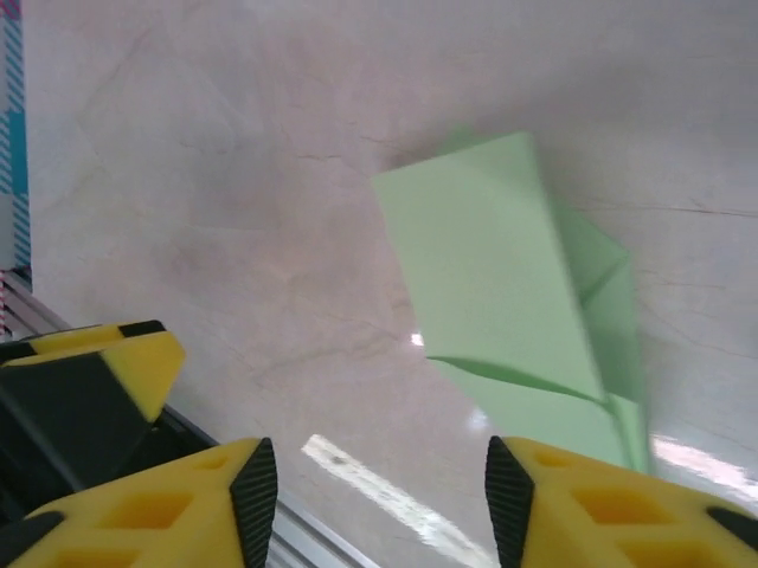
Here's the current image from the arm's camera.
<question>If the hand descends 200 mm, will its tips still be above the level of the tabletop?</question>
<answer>no</answer>
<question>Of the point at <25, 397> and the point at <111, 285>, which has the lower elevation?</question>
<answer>the point at <111, 285></answer>
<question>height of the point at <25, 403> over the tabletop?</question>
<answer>~149 mm</answer>
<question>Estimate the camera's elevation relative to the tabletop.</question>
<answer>~210 mm</answer>
